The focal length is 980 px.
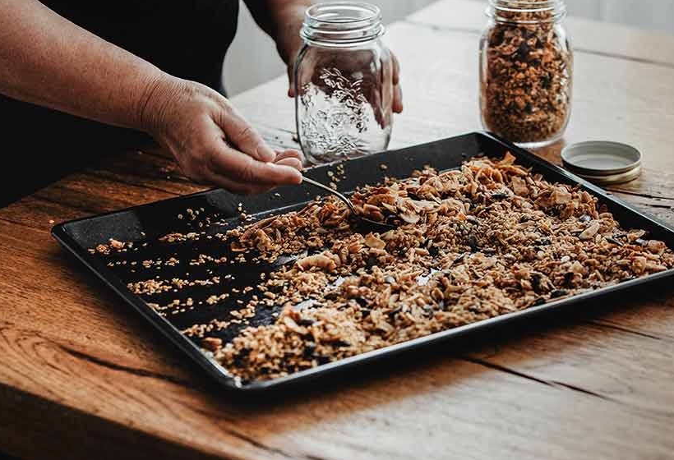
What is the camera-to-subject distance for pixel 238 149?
3.86 feet

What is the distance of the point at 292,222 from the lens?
47.7 inches

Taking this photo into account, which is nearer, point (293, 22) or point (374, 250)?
point (374, 250)

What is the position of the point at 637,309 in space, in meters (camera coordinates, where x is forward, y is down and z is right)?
(1.03, 0.08, 0.32)

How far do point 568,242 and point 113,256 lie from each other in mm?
530

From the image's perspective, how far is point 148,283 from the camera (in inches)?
42.5

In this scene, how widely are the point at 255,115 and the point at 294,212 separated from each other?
0.40m

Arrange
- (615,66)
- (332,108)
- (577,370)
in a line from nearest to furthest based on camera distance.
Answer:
(577,370)
(332,108)
(615,66)

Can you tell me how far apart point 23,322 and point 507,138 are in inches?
29.8

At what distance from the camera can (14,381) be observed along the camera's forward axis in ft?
3.04

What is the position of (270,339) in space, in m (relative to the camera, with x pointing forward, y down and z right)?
(0.94, 0.11, -0.06)

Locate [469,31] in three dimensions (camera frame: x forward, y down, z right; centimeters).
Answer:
(194, -40, 26)

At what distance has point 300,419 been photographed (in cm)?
87

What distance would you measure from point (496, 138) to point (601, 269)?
39cm

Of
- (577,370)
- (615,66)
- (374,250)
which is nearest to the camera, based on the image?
(577,370)

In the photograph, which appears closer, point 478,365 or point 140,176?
point 478,365

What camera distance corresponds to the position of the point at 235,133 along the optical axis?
3.84 feet

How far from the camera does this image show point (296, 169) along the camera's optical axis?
1156mm

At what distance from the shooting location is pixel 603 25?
1966 millimetres

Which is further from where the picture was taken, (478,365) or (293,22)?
(293,22)

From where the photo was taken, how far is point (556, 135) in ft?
4.80

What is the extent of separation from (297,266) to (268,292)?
2.2 inches

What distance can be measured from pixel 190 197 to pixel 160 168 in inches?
7.1
